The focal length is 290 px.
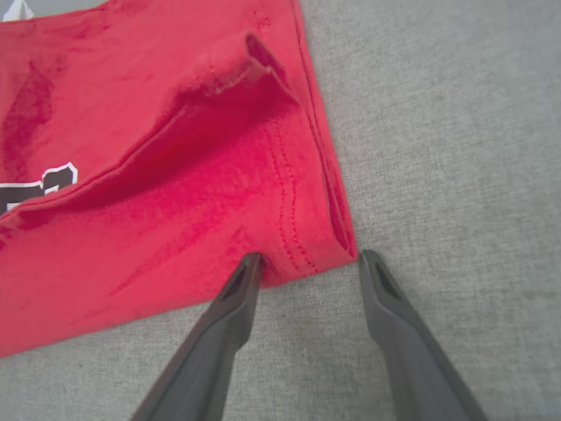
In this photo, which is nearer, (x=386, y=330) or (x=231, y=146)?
(x=386, y=330)

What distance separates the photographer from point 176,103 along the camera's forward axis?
0.319 ft

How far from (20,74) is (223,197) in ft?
0.577

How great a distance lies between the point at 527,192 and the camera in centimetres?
7.4

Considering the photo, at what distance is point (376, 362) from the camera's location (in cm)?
8.2

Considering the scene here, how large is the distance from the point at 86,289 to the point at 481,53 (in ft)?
0.626

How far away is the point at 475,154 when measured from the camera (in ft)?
0.272

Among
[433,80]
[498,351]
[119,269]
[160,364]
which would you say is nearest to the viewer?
[498,351]

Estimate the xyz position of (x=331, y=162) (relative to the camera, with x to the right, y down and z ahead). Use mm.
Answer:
(18, -17, 103)

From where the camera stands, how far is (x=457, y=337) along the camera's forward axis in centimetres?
7.5

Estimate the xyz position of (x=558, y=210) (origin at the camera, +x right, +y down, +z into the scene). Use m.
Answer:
(0.075, 0.000, 0.070)

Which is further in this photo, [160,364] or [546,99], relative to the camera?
[160,364]

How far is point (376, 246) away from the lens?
90mm

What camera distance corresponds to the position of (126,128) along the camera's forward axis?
6.25 inches

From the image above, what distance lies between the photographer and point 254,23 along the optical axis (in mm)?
134

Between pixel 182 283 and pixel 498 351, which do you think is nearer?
pixel 498 351

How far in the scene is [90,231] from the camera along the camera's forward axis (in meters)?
0.151

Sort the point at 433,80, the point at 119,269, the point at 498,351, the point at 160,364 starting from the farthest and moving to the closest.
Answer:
the point at 119,269 > the point at 160,364 > the point at 433,80 > the point at 498,351

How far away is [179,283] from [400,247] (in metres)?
0.088

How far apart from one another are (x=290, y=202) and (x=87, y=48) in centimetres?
18.9

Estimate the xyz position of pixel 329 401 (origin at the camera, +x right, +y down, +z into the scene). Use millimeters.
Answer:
(15, 61, 85)

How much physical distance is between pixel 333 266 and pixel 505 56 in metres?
0.087

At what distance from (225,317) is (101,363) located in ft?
0.314
